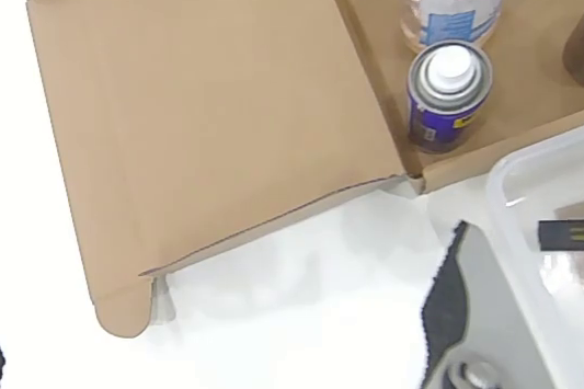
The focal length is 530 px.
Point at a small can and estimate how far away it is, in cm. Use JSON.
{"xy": [449, 80], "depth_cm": 27.9}
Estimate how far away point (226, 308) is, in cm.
41.2
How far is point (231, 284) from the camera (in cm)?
41.3
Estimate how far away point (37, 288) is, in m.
0.472
